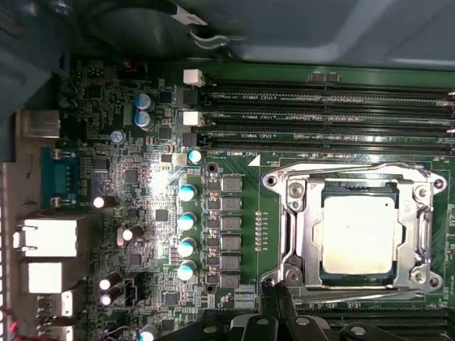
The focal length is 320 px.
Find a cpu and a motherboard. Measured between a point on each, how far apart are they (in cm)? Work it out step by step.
Cpu: at (357, 234), depth: about 17.3 cm
Motherboard: at (163, 192), depth: about 17.5 cm
Difference across the image: about 10.8 cm
Depth difference = 17.5 - 17.3 = 0.2 cm
Total distance = sqrt(difference across the image^2 + depth difference^2) = sqrt(10.8^2 + 0.2^2) = 10.8 cm
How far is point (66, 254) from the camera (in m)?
0.145
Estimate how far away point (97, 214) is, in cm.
17.0
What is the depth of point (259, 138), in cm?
17.6
